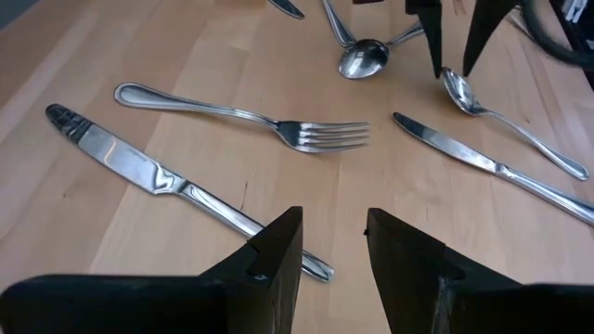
Scanning the camera image from right to left, does the fork at (240, 117) show up earlier than the gripper?
Answer: no
Suppose the image is mirrored top-to-bottom; is the knife at (176, 181) then positioned higher in it than the fork at (240, 117)?
Answer: yes
Seen from the camera, would moving leftward make the gripper's sideways miss of the fork at (240, 117) worse?
Answer: no
